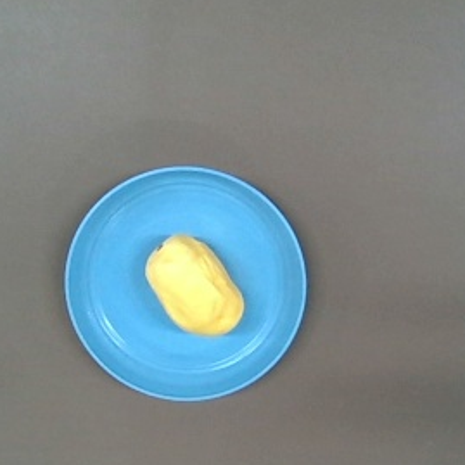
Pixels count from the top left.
Scanning sideways across the image, starting from which edge, right or left, would the plate at x=125, y=327 turn up later?
A) left
B) right

B

Compared with the right side of the image, does the left side show less or more of the plate at x=125, y=327?
A) more
B) less

A

